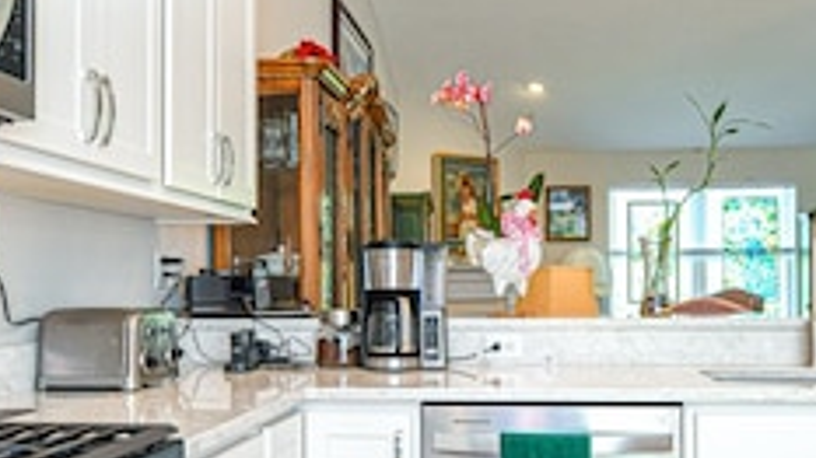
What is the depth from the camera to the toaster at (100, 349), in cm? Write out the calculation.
Edges: (35, 350), (181, 348)
Physical size parallel to the image plane ~ 29.9 cm
Size in the image = sqrt((181 - 35)**2 + (350 - 348)**2) = 146 px
Focal length ~ 1060 px
Distance from the camera = focal length * physical size / size in the image = 1060 * 29.9 / 146 = 217.1 cm
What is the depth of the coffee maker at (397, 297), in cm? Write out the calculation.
Edges: (402, 242), (402, 368)
Physical size parallel to the image plane ~ 35.4 cm
Size in the image = 368 - 242 = 126 px
Distance from the camera = focal length * physical size / size in the image = 1060 * 35.4 / 126 = 297.8 cm
